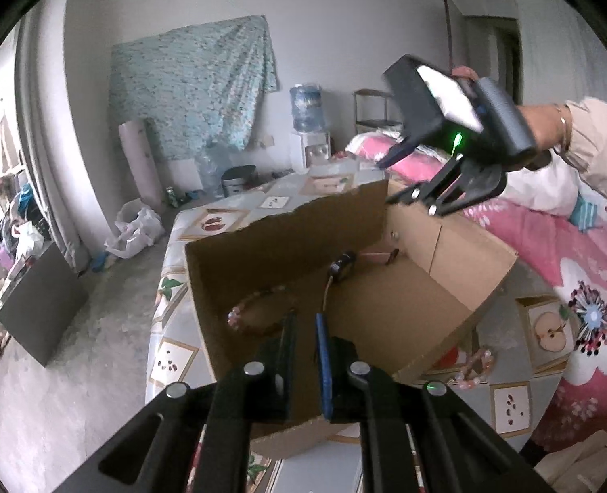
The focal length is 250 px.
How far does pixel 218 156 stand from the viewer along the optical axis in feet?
5.775

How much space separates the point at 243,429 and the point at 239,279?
0.271 m

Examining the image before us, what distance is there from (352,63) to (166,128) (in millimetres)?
1625

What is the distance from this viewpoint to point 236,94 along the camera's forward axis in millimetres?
1624

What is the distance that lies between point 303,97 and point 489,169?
1801 millimetres

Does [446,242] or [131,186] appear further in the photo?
[131,186]

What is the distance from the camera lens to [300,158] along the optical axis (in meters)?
1.955

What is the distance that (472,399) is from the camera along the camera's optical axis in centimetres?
18.2

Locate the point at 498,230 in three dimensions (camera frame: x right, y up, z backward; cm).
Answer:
(39.4, 3.8, -38.7)

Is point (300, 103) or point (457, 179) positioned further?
point (300, 103)

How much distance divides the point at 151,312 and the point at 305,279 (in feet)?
3.048

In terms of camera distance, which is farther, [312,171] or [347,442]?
[312,171]

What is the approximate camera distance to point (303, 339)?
27.6 cm

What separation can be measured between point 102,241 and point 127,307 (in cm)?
70.1

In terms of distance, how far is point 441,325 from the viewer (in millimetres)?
267

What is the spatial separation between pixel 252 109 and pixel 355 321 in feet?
6.260

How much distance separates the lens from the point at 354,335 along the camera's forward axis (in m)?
0.273

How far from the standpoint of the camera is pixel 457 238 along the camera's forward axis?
268mm

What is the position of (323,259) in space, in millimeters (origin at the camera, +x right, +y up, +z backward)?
(29, -19, -364)

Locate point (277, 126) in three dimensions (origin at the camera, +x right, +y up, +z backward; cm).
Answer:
(-21.5, 100.0, -187.8)

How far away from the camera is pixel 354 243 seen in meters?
0.380

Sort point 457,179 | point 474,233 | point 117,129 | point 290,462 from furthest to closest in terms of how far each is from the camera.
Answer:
1. point 117,129
2. point 474,233
3. point 457,179
4. point 290,462

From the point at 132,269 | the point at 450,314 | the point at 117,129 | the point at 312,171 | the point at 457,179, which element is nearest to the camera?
the point at 457,179
